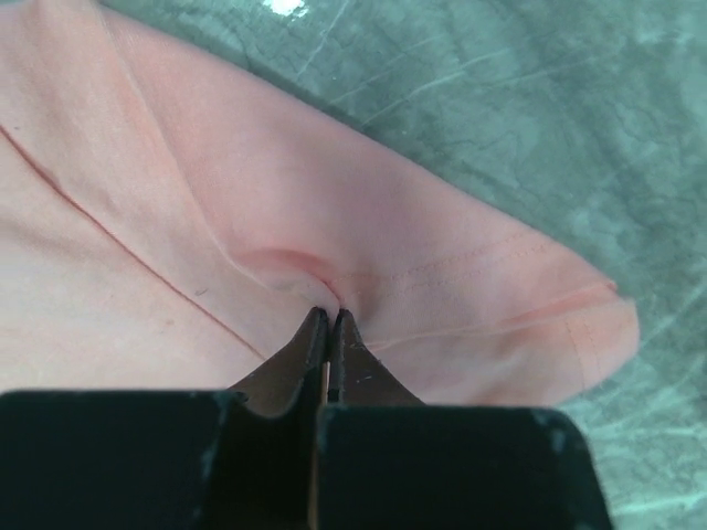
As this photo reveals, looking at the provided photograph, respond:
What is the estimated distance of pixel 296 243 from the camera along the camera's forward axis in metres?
0.143

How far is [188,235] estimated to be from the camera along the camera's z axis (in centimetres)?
14.0

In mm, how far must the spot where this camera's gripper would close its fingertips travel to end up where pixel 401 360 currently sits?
37

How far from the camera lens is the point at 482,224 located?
149mm

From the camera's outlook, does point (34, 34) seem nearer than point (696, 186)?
Yes

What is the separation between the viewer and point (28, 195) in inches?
5.09

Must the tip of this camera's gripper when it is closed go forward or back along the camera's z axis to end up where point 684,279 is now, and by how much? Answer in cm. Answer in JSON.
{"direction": "forward", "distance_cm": 1.9}

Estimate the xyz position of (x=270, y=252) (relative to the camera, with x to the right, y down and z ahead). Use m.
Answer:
(-0.027, -0.005, 0.144)

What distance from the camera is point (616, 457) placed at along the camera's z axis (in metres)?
0.211

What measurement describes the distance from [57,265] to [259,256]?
64mm

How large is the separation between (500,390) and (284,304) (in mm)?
95

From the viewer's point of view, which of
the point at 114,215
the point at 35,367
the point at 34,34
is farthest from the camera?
the point at 35,367

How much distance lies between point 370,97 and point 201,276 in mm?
80

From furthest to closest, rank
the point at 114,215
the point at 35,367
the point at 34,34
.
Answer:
the point at 35,367 > the point at 114,215 > the point at 34,34

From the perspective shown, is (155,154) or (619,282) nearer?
(155,154)

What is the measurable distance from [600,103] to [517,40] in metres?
0.035

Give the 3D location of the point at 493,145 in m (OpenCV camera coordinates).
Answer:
(0.046, -0.040, 0.139)

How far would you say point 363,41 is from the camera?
0.123m

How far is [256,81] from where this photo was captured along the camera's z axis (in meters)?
0.123

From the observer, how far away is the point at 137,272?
0.142 m

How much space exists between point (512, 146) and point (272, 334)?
0.342ft

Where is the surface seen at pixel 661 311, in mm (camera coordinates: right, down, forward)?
(126, 18, 174)

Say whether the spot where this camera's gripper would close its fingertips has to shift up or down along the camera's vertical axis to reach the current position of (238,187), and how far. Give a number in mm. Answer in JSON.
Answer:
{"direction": "up", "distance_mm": 43}

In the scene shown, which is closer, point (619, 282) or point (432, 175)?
point (432, 175)

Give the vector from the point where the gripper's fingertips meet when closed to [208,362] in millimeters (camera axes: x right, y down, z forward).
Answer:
(-48, 18, 12)

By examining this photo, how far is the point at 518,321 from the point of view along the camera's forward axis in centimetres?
16.5

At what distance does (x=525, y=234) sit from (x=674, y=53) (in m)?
0.069
